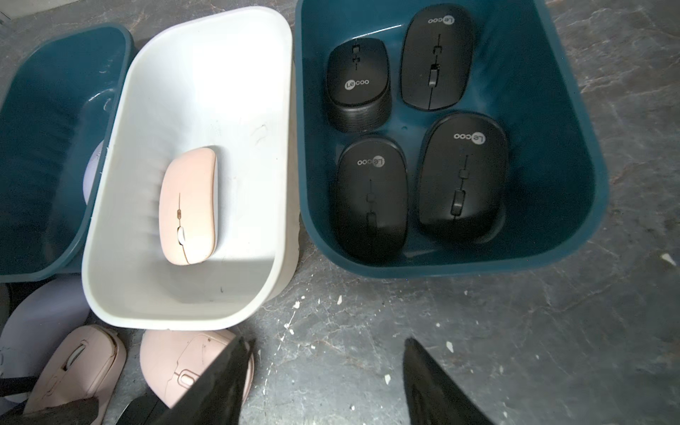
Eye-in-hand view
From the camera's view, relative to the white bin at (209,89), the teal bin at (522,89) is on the right.
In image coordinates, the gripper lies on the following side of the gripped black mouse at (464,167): left.
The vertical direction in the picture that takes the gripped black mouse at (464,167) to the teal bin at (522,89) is up.
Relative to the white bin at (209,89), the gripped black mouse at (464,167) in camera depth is closer.
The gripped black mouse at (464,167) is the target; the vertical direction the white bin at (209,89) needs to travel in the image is down.
